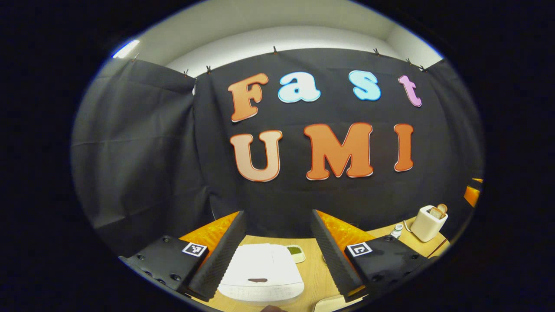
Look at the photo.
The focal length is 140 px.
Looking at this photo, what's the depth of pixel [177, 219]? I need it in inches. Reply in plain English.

The z-distance from the camera to pixel [177, 219] is 22.8in.

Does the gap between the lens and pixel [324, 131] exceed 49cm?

Yes.

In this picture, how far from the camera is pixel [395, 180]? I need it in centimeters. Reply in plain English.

The distance between the lens and pixel [395, 180] is 52.9cm.

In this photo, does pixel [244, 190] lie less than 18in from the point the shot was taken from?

No.

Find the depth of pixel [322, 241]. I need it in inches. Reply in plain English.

Looking through the camera, pixel [322, 241] is about 3.9in away.

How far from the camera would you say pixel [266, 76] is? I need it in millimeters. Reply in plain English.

From the viewpoint of this photo, pixel [266, 76] is 709mm away.

